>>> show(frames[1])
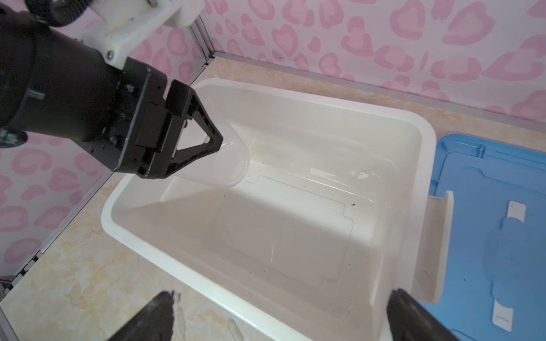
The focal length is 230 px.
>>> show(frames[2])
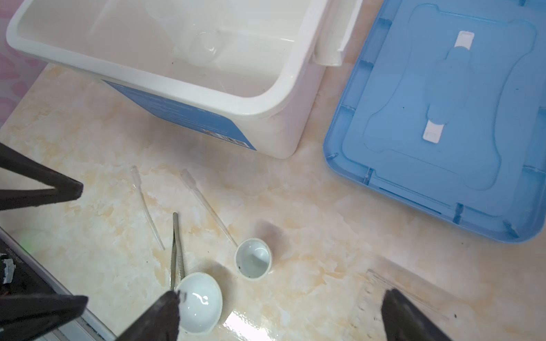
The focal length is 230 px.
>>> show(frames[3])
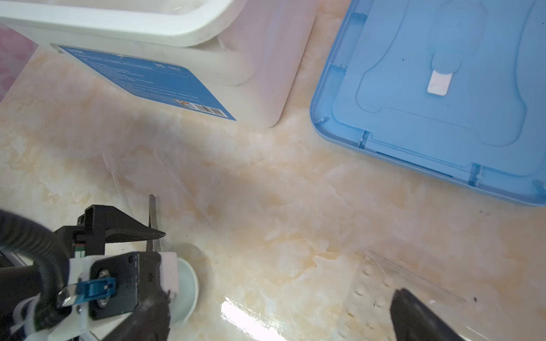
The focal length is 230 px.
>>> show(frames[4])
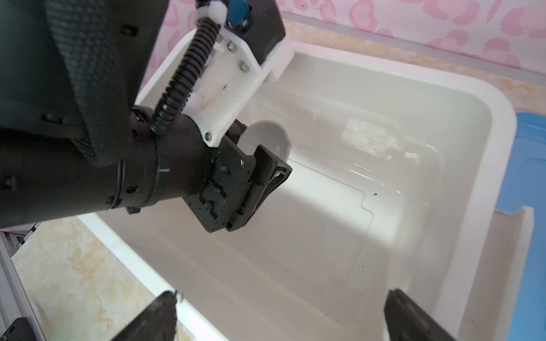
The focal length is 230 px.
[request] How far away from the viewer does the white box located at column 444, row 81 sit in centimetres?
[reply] 16.7 cm.
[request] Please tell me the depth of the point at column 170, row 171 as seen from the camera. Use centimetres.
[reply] 14.4 cm.
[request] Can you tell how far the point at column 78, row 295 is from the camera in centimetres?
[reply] 39.6 cm.
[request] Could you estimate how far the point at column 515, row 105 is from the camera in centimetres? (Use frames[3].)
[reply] 21.9 cm.
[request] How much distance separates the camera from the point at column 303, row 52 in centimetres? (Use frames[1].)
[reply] 56.2 cm.
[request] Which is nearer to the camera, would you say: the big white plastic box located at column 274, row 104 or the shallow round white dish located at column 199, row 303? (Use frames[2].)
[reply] The big white plastic box.
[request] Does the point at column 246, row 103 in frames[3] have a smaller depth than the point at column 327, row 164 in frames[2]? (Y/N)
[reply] Y.
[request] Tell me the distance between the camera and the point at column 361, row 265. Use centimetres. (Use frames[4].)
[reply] 28.9 cm.
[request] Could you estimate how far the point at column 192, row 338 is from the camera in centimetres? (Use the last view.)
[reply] 31.8 cm.
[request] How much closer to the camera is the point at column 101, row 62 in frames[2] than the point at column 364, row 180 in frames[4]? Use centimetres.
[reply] 11.8 cm.
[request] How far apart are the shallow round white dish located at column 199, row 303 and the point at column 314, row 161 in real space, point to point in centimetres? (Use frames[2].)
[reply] 22.7 cm.
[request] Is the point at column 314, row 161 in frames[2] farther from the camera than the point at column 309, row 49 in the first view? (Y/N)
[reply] N.
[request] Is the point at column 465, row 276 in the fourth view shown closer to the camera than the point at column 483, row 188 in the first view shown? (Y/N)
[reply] Y.
